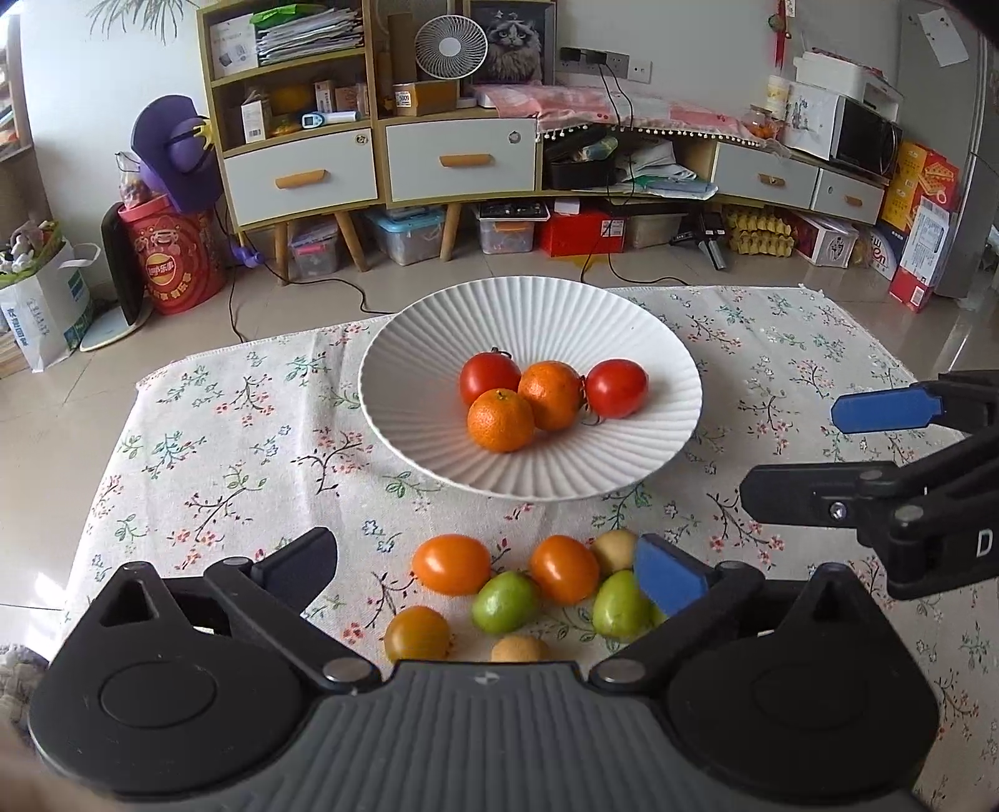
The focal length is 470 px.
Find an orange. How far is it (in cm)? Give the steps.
Position in the image: (501, 421)
Opposite edges: (466, 420), (533, 420)
Size in the image = 533 - 466 = 67 px
Physical size ~ 3.6 cm
Depth = focal length * physical size / size in the image = 470 * 3.6 / 67 = 25.3 cm
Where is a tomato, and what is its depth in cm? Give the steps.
Position in the image: (615, 385)
Opposite edges: (616, 359), (616, 418)
Size in the image = 418 - 359 = 59 px
Physical size ~ 3.4 cm
Depth = focal length * physical size / size in the image = 470 * 3.4 / 59 = 27.1 cm
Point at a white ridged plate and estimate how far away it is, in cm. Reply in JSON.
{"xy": [532, 316], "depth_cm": 34.0}
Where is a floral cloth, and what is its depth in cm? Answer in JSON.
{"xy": [244, 446], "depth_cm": 28.8}
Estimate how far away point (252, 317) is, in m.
1.017
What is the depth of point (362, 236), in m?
1.132
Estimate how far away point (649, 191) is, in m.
1.061
